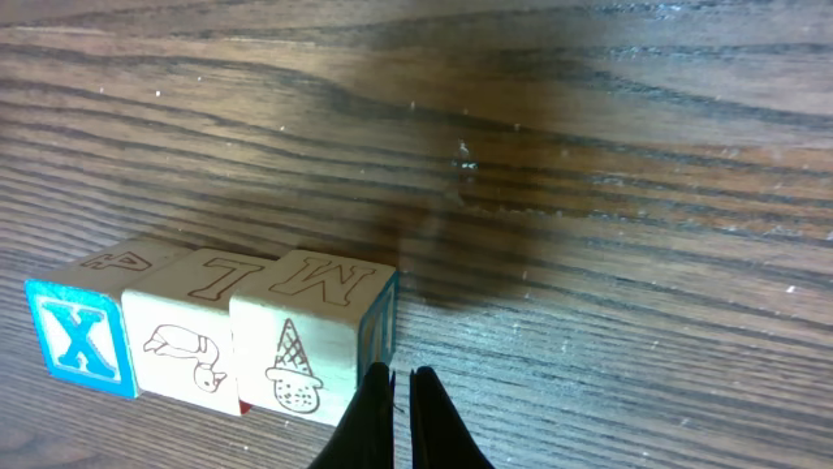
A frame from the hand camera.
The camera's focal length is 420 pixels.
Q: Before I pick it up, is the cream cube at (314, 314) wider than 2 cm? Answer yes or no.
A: yes
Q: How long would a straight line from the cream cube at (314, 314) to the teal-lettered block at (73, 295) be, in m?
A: 0.065 m
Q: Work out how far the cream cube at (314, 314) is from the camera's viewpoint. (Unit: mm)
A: 89 mm
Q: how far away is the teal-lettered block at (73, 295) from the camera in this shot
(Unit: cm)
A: 10.4 cm
